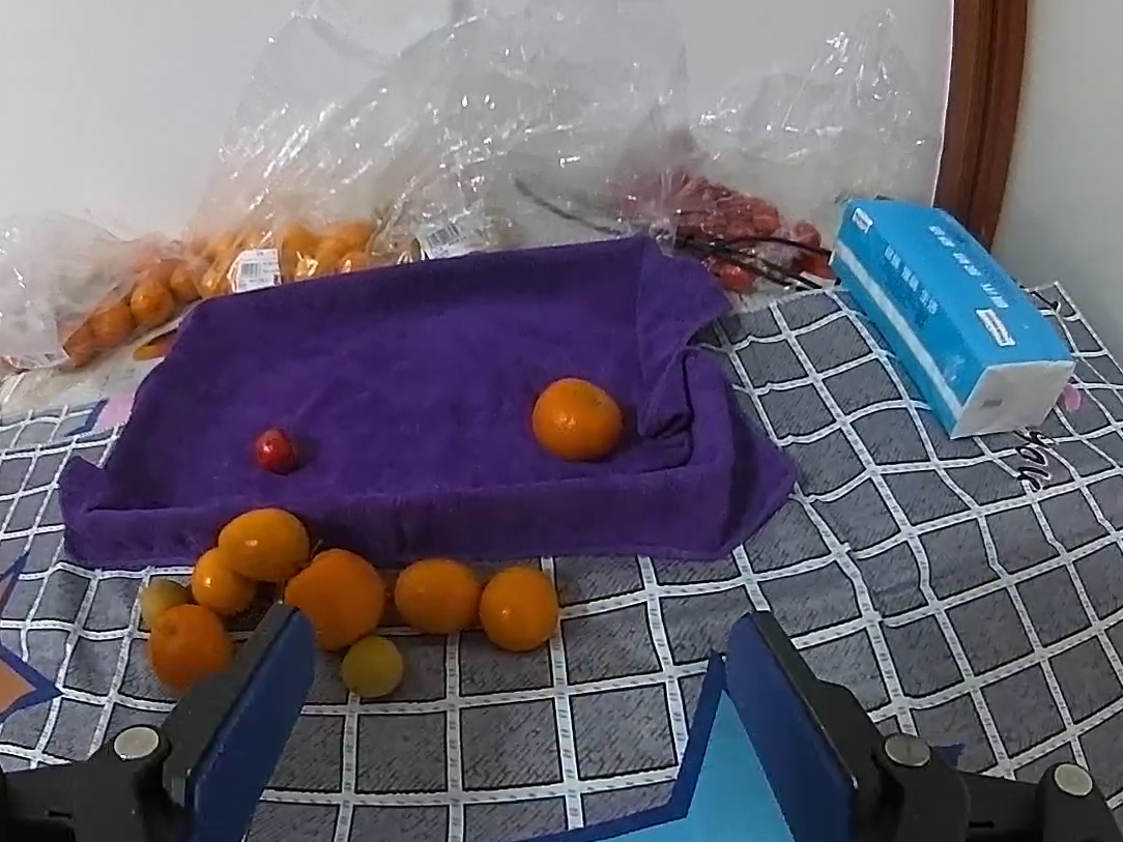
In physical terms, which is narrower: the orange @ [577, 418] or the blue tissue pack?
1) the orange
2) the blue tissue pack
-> 1
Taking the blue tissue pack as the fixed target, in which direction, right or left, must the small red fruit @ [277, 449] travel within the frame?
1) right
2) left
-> 1
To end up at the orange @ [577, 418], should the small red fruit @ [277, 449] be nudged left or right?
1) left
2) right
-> 2
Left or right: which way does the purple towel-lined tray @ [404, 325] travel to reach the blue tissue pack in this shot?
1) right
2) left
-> 1
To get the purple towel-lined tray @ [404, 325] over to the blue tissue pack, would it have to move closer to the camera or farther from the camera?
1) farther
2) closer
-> 2
